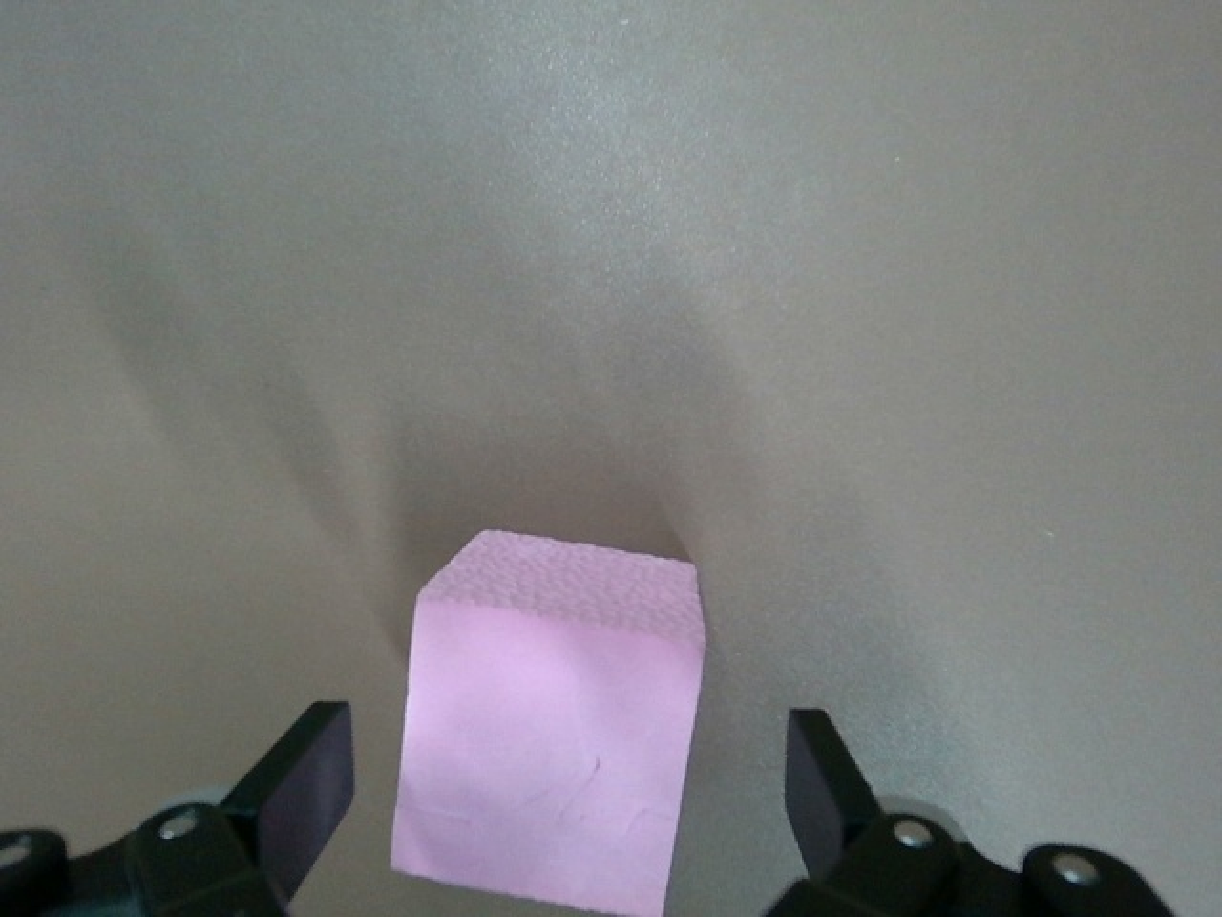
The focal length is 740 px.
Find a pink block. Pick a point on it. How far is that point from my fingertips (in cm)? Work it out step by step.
Where the fingertips would meet: pixel (570, 746), depth: about 16.4 cm
Pink block: pixel (558, 654), depth: about 15.0 cm
Ahead = object depth - fingertip depth = 15.0 - 16.4 = -1.4 cm
Right of the fingertips: about -0.2 cm
Down from the fingertips: about -2.4 cm
Distance = sqrt(ahead^2 + right^2 + down^2) = sqrt((-1.4)^2 + (-0.2)^2 + (-2.4)^2) = 2.8 cm
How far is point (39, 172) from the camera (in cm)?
20.3
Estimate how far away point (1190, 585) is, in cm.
19.9
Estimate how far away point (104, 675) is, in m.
0.222
